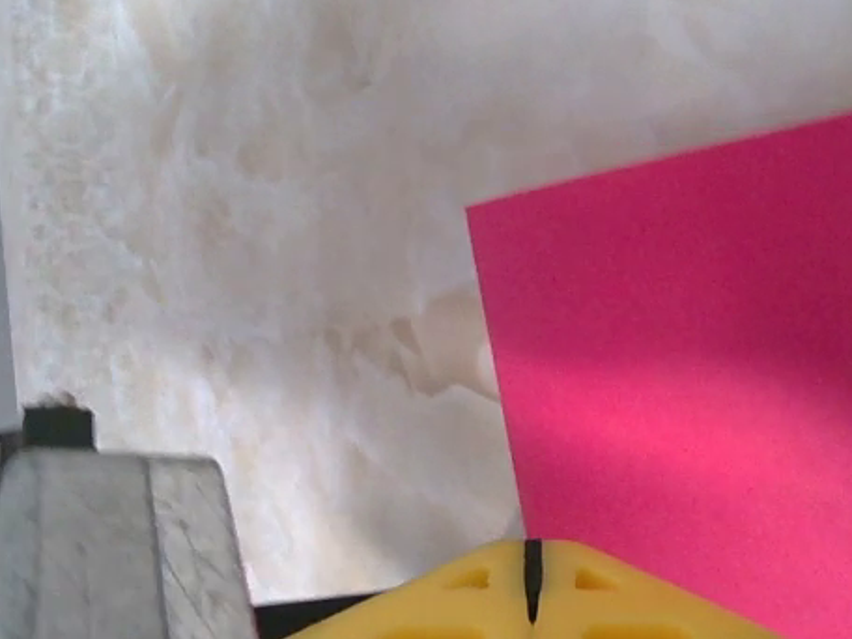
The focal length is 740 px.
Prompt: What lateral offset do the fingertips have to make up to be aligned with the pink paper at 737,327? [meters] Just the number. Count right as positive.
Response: 0.035

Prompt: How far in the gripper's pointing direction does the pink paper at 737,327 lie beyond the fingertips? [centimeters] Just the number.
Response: 4.4

